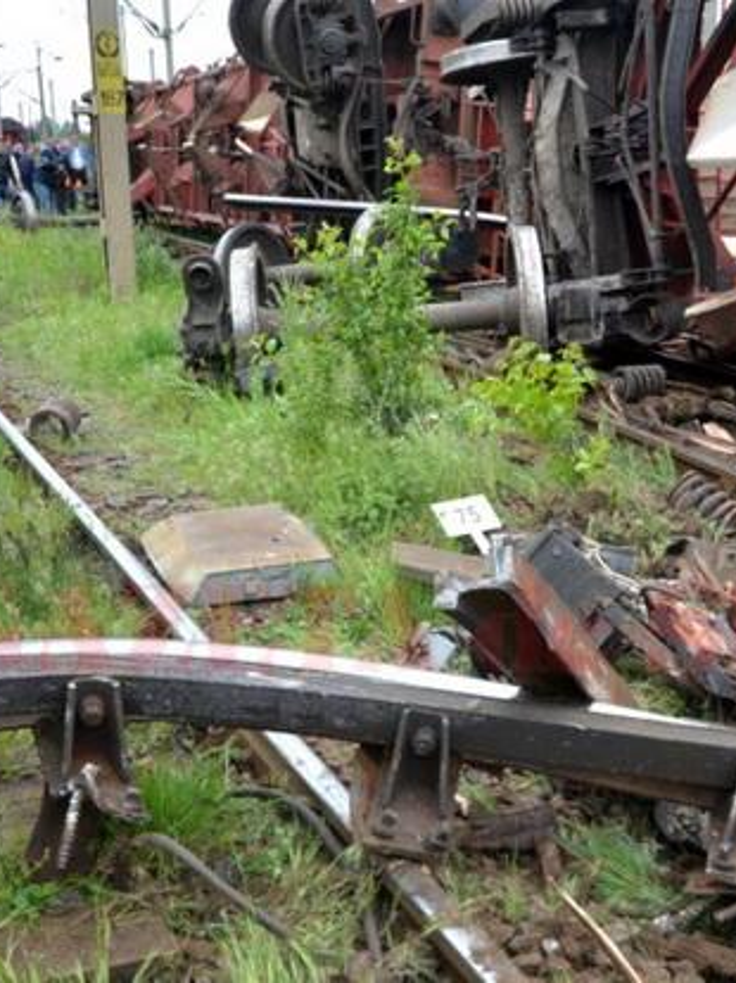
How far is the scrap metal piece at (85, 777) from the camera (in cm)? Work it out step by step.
Endpoints: (93, 676), (79, 874)
True size ≈ 36.6 cm
Apparent size = √((93 - 79)² + (874 - 676)²) = 198 px
Focal length ≈ 1260 px
Depth = focal length × true size / apparent size = 1260 × 36.6 / 198 = 232.9 cm
